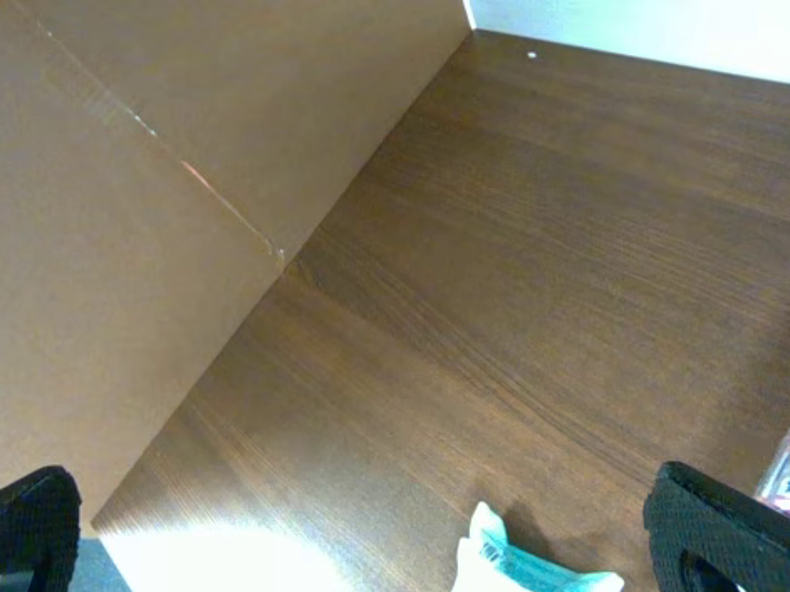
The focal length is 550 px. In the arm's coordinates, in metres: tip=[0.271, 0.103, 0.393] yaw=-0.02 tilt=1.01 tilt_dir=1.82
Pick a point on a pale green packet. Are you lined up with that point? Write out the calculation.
Pale green packet: at (504, 577)
Spot straight below the gripper: (575, 577)
Gap right in the picture ≈ -0.049 m
Gap up in the picture ≈ -0.001 m
Picture right, in the arm's axes = (cos(yaw), sin(yaw)) = (cos(-0.02), sin(-0.02)) = (1.000, -0.020)
Picture up, in the arm's axes = (-sin(yaw), cos(yaw)) = (0.020, 1.000)
Move = gap right * picture right + gap up * picture up = -0.049 * (1.000, -0.020) + (-0.001) * (0.020, 1.000) = (-0.049, 0.000) m
New position = tip + move = (0.271, 0.103) + (-0.049, 0.000) = (0.222, 0.103) m
Length of the move = sqrt((-0.049)^2 + 0.000^2) = 0.049 m
Lined up (within 0.02 m)? 0.049 >= 0.02, so no
